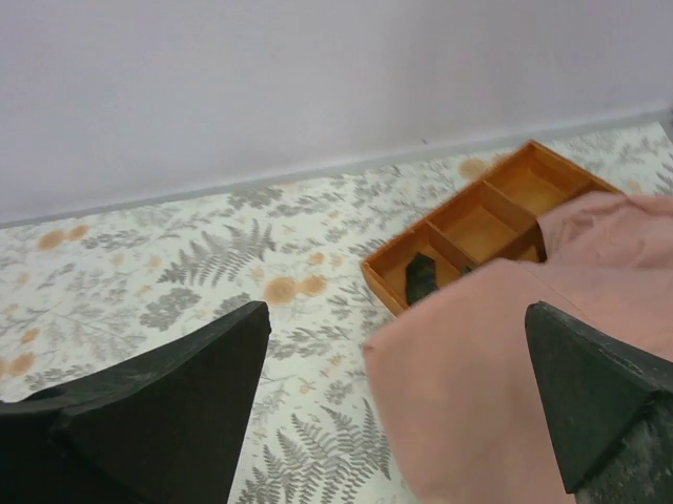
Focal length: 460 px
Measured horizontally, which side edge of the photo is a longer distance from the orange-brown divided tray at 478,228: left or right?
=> left
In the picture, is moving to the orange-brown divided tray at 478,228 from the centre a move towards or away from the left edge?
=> away from
